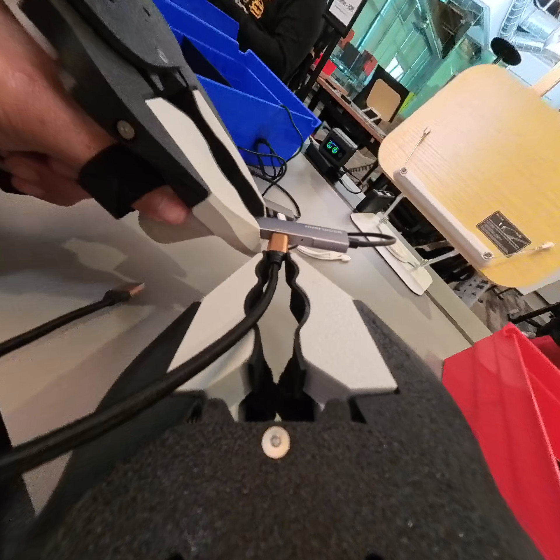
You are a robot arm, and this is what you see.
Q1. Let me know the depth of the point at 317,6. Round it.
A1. approx. 98 cm

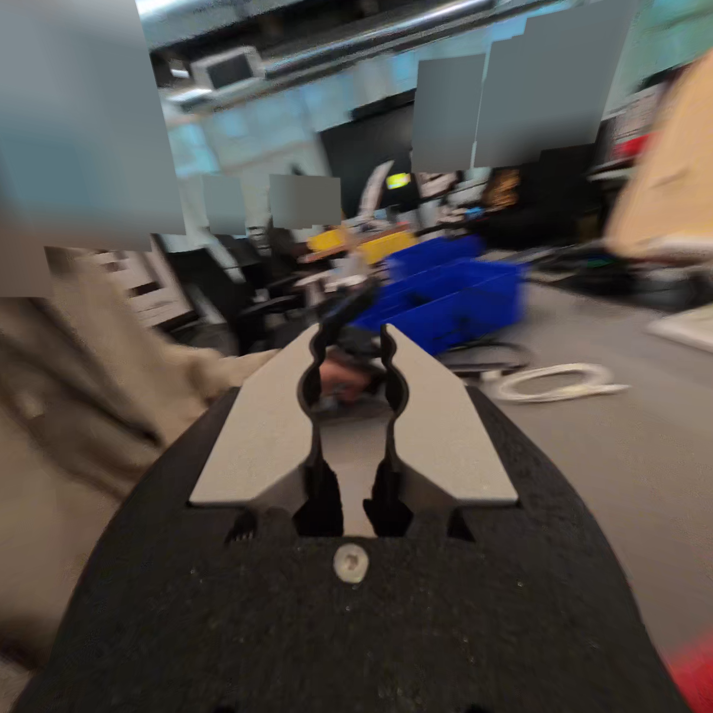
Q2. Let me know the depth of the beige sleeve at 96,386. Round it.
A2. approx. 29 cm

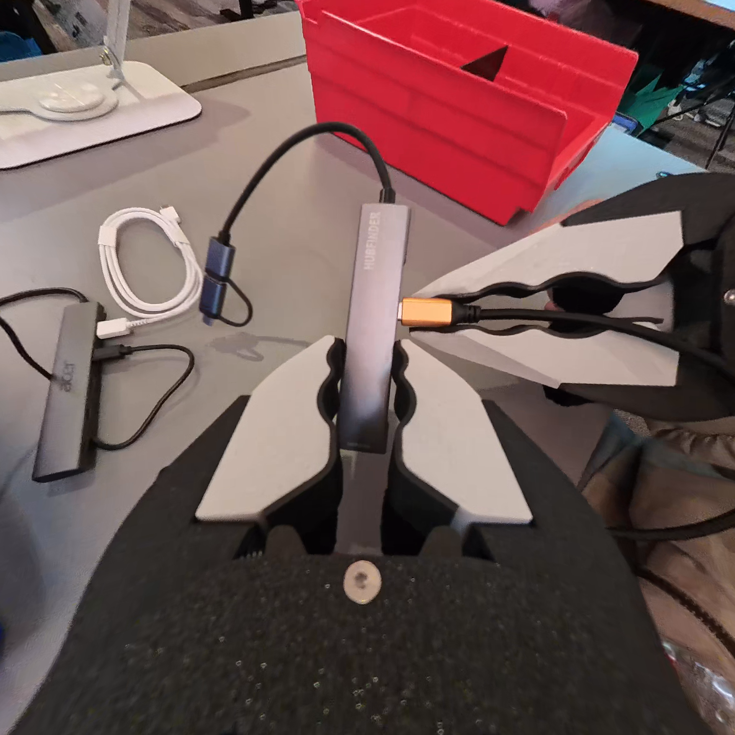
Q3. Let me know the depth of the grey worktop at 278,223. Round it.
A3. approx. 29 cm

